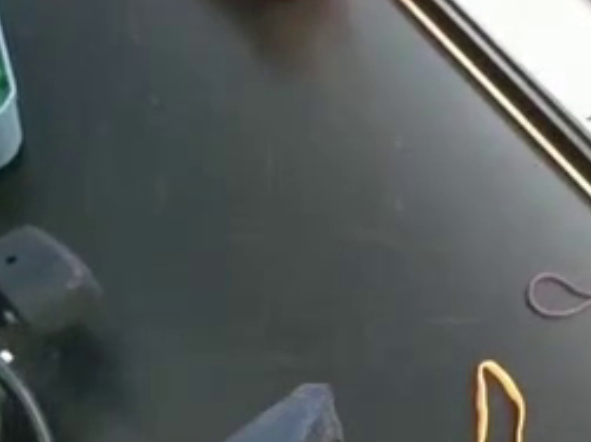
Is the surface at (373, 111) nearer to the camera than the surface at (333, 292), or the other way round?
=> surface at (333, 292)
If I'm looking through this camera, how far away is the surface at (224, 88)? Answer in meters. Number only.
=> 0.556
depth of the surface at (45, 52)
Answer in meters. Number only.
=> 0.559
i need the depth for the surface at (220, 245)
Answer in meters. Number only.
=> 0.494
Range to the surface at (283, 295)? Answer in meters. Number only.
=> 0.480
Give the depth of the surface at (413, 240) relative to the camera. Answer in meters. Number only.
=> 0.506
Distance of the surface at (413, 240) relative to the surface at (45, 52)? Answer in meters. Number only.
=> 0.279
